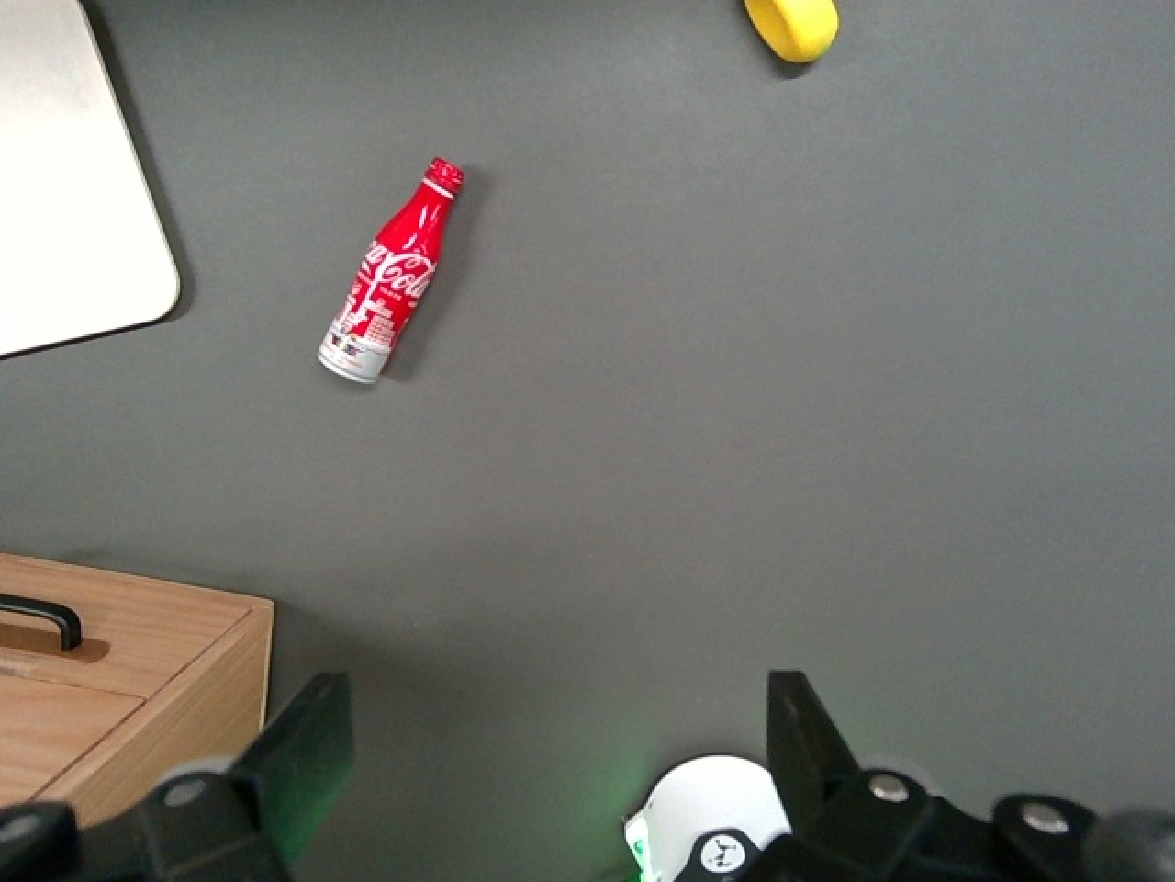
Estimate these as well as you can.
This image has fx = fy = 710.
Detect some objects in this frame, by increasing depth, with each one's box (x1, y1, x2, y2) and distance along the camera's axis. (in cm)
wooden drawer box: [0, 555, 274, 825]; 54.4 cm
red coca-cola bottle: [318, 158, 464, 384]; 55.3 cm
silver laptop: [0, 0, 180, 356]; 59.3 cm

